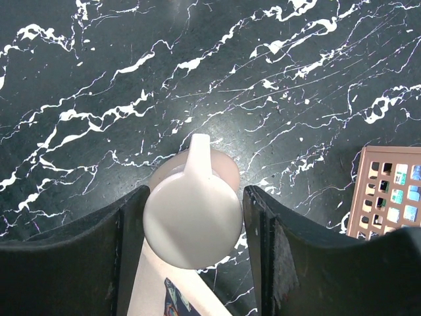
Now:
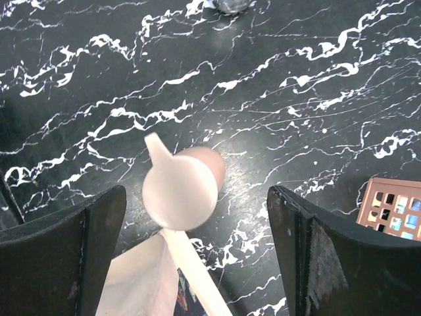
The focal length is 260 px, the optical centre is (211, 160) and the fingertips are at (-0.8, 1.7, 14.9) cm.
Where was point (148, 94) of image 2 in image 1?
[99, 89]
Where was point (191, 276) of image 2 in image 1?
[182, 284]
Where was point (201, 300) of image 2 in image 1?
[197, 307]
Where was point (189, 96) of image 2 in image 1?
[148, 84]
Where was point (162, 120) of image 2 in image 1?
[121, 117]
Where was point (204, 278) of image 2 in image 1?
[197, 282]
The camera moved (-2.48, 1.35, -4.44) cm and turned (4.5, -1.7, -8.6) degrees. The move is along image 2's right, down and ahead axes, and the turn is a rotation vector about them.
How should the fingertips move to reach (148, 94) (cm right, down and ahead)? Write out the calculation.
Same point in image 1: (99, 89)
Lens distortion: small
With the camera's turn undone = (99, 89) rotated by (-4.5, 1.7, 8.6) degrees = (120, 96)
Parallax in x = 120 - 148 = -28 px
Pixels from centre = 120 - 211 = -91 px
Depth = (focal length * move right - pixels from centre * move ahead) / parallax = (260 * (-2.48) - (-91) * (-4.44)) / (-28) = (-644.8 - 404.04) / (-28) = -1048.84 / (-28) = 37.5 cm
Right of the camera = (x - centre x) * depth / focal length = (148 - 211) * 37.5 / 260 = -9.1 cm
Down from the camera = (y - centre y) * depth / focal length = (94 - 160) * 37.5 / 260 = -9.5 cm
Offset = (right, down, depth) - fingertips = (-9.1, -9.5, 37.5) - (-0.8, 1.7, 14.9) = (-8.3, -11.2, 22.6) cm
Between the fingers? no
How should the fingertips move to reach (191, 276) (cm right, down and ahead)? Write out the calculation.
Same point in image 1: (182, 284)
Lens distortion: small
With the camera's turn undone = (182, 284) rotated by (-4.5, 1.7, 8.6) degrees = (168, 304)
Parallax in y = 304 - 276 = 28 px
Pixels from centre = 304 - 160 = 144 px
Depth = (focal length * move down - pixels from centre * move ahead) / parallax = (260 * 1.35 - 144 * (-4.44)) / 28 = (351 - (-639.36)) / 28 = 990.36 / 28 = 35.4 cm
Right of the camera: about -2.7 cm
Down from the camera: about 16.0 cm
Offset = (right, down, depth) - fingertips = (-2.7, 16.0, 35.4) - (-0.8, 1.7, 14.9) = (-1.9, 14.3, 20.5) cm
Between the fingers? no
